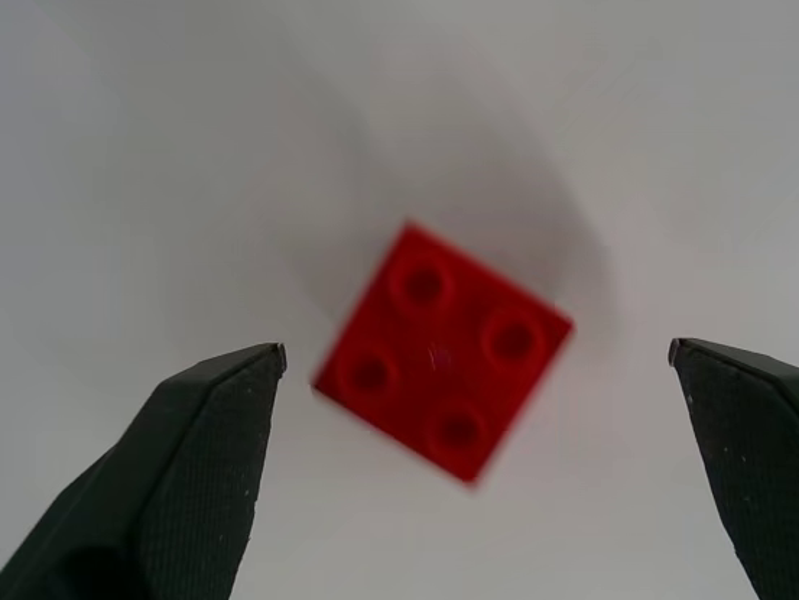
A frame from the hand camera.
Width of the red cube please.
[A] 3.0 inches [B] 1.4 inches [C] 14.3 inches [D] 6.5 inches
B
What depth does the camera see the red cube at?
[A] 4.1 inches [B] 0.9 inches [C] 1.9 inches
A
